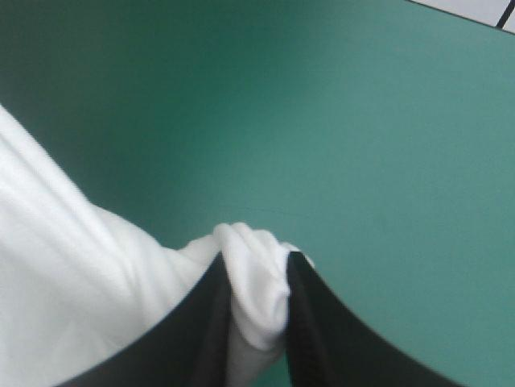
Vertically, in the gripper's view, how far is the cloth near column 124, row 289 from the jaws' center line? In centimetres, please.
2.1 cm down
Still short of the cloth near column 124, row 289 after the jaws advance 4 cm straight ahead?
no
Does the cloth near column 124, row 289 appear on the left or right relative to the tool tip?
left
